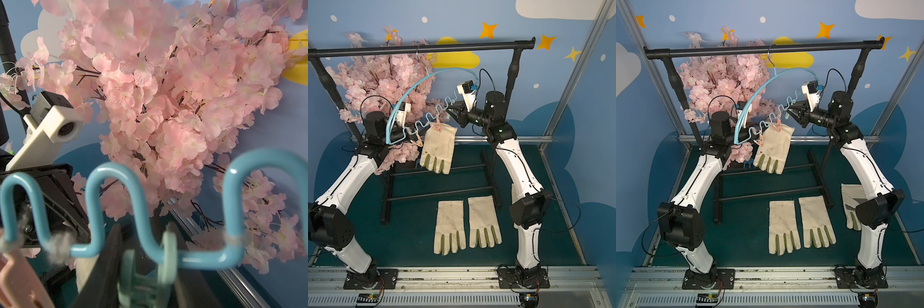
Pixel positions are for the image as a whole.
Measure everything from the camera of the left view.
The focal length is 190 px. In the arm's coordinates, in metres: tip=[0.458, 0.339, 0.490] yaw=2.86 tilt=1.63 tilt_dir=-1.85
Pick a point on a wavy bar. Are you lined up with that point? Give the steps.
Wavy bar: pixel (95, 208)
Going straight down, the gripper lands at: (141, 236)
Offset right in the picture: about -0.021 m
Offset up in the picture: about 0.002 m
Picture right, in the arm's axes = (cos(yaw), sin(yaw)) = (cos(2.86), sin(2.86)) = (-0.961, 0.278)
Picture up, in the arm's axes = (-sin(yaw), cos(yaw)) = (-0.278, -0.961)
Move = offset right * picture right + offset up * picture up = -0.021 * (-0.961, 0.278) + 0.002 * (-0.278, -0.961) = (0.020, -0.008) m
New position = tip + move = (0.458, 0.339) + (0.020, -0.008) = (0.478, 0.331) m
Distance to move = sqrt(0.020^2 + (-0.008)^2) = 0.022 m
Lined up (within 0.02 m)? 0.022 >= 0.02, so no
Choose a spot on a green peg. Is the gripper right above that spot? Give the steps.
Green peg: pixel (144, 277)
Going straight down, the gripper lands at: (141, 236)
Offset right in the picture: about 0.001 m
Offset up in the picture: about -0.023 m
Picture right, in the arm's axes = (cos(yaw), sin(yaw)) = (cos(2.86), sin(2.86)) = (-0.961, 0.278)
Picture up, in the arm's axes = (-sin(yaw), cos(yaw)) = (-0.278, -0.961)
Move = offset right * picture right + offset up * picture up = 0.001 * (-0.961, 0.278) + (-0.023) * (-0.278, -0.961) = (0.005, 0.022) m
New position = tip + move = (0.458, 0.339) + (0.005, 0.022) = (0.463, 0.361) m
Distance to move = sqrt(0.005^2 + 0.022^2) = 0.023 m
Lined up (within 0.02 m)? 0.023 >= 0.02, so no
